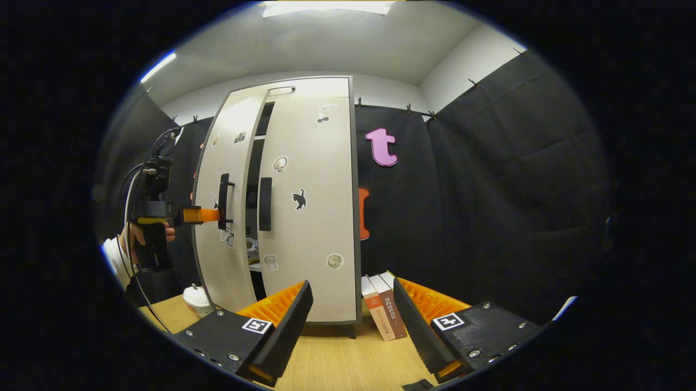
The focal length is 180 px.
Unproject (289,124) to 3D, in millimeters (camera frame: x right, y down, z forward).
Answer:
(-180, -260, 460)

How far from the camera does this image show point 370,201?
36.77 inches

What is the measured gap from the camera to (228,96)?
1.542ft

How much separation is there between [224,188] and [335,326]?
2.182 ft

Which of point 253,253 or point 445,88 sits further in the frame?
point 445,88

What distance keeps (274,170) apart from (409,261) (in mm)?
851

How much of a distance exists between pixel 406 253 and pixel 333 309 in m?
0.607

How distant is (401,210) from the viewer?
0.930 m

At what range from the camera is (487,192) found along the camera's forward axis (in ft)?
2.122

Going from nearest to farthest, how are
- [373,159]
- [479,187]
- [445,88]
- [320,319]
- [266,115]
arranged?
1. [320,319]
2. [266,115]
3. [479,187]
4. [373,159]
5. [445,88]

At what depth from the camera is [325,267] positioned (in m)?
0.418

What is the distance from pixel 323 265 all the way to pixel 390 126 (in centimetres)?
101.0

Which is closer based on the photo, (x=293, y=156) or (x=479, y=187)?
(x=293, y=156)

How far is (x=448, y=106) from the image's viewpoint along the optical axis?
0.851 m

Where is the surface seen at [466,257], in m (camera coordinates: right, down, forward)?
(0.616, 0.347, 0.716)

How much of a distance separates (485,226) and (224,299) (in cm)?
113.7

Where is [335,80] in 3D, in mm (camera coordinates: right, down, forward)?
(-53, -517, 517)

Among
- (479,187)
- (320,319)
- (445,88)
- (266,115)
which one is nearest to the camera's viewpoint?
(320,319)

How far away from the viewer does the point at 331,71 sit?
1.457 meters

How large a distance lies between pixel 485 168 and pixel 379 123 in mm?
710

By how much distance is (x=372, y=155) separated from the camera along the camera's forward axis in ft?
3.182

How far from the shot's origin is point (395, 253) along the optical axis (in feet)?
2.921

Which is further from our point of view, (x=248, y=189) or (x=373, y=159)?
(x=373, y=159)
